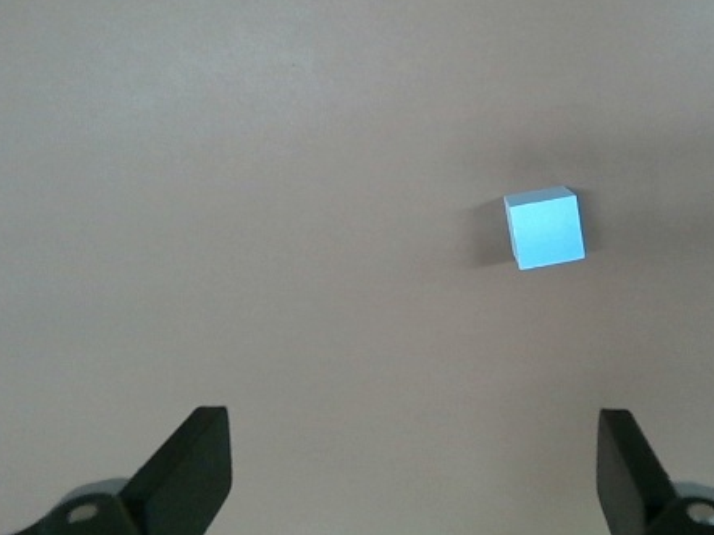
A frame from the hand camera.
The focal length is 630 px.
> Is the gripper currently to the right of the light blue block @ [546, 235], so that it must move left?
nope
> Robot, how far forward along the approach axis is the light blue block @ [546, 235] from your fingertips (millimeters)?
400 millimeters
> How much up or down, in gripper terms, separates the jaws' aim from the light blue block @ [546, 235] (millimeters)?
up by 4 millimeters
